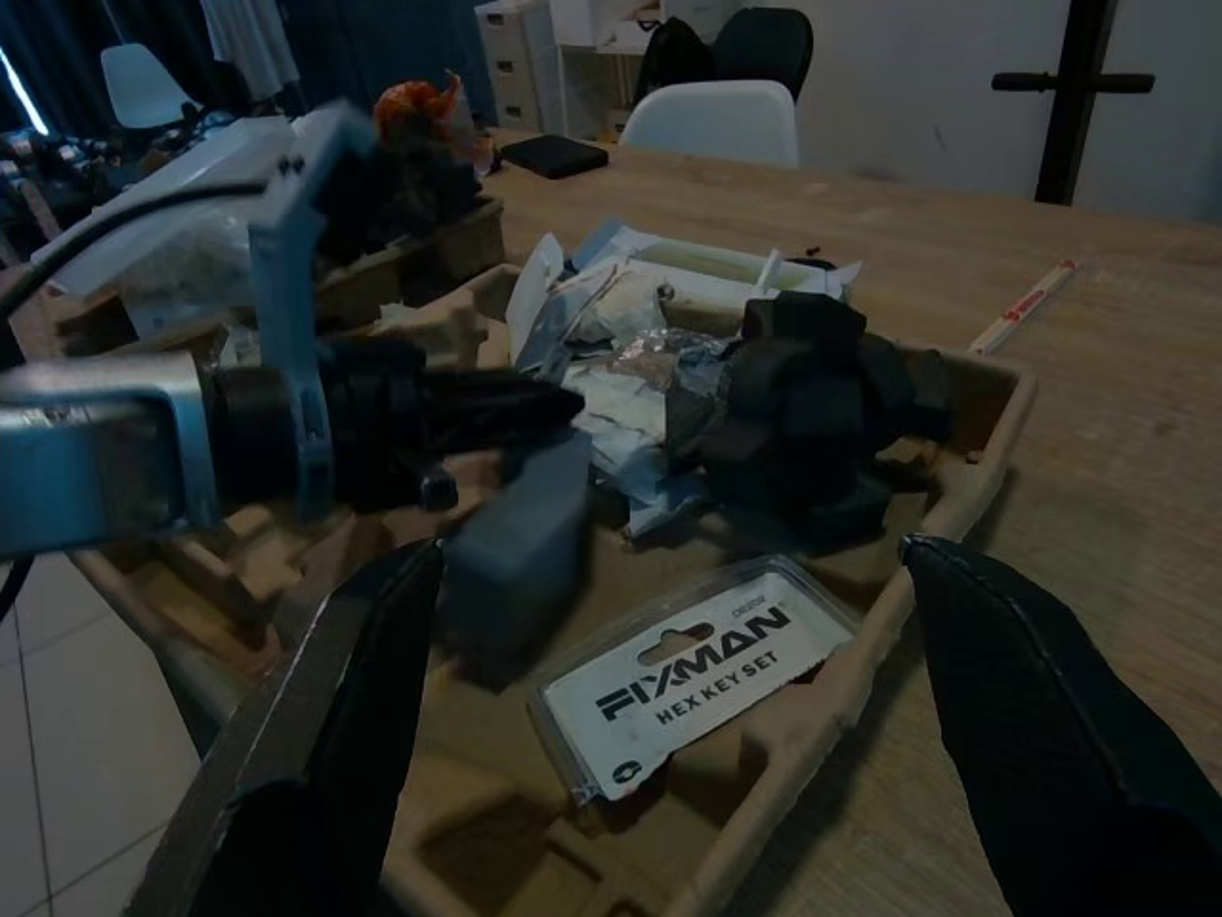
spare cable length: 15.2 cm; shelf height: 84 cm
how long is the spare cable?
the spare cable is 15.2 cm long.

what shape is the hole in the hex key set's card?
it's a wide, rounded slot with a bump in the middle, like the usual hole for hanging a pack on a hook.

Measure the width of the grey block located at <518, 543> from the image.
Approximately 5.2 centimetres.

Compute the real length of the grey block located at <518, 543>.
About 10.2 centimetres, I think.

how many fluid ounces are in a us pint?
there are 16 us fluid ounces in a us pint.

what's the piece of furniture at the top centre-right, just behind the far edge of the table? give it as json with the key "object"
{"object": "white chair"}

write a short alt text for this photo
a robot gripper reaches over a cardboard tray of packaging and dark parts on a wooden table.

